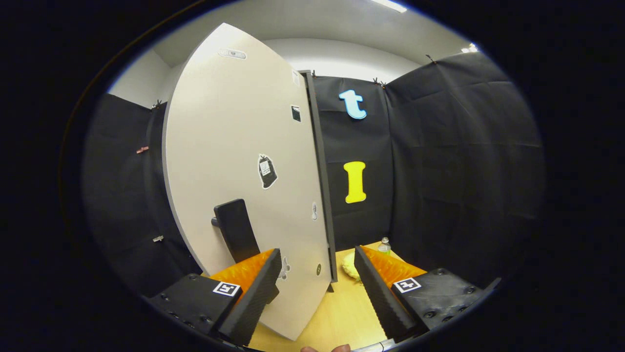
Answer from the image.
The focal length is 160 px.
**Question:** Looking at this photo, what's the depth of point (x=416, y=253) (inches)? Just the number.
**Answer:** 33.5

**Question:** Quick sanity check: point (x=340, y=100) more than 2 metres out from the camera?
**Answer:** no

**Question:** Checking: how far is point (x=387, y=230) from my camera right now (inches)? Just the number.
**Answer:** 41.6

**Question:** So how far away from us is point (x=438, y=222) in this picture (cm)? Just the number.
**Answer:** 69.3

